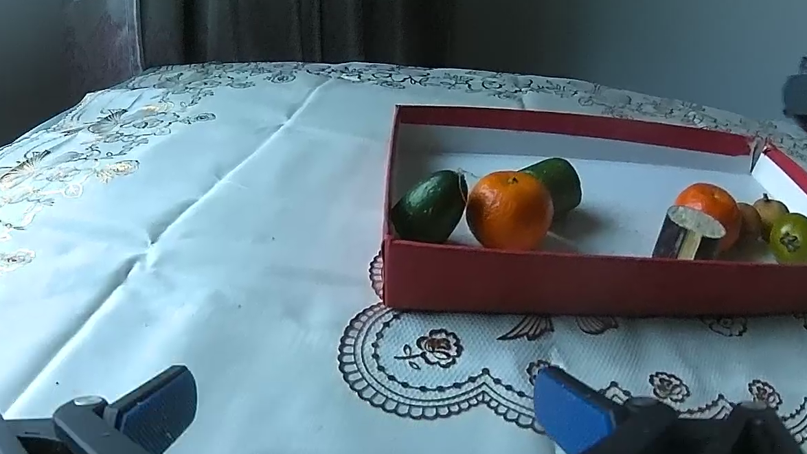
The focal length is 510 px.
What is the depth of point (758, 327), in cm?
19.9
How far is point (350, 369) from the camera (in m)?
0.19
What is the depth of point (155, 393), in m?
0.11
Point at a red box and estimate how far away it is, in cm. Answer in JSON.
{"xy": [633, 168], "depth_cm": 34.2}
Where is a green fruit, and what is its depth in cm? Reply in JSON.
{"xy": [427, 215], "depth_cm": 23.4}
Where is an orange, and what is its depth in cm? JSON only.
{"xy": [511, 211], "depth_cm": 23.3}
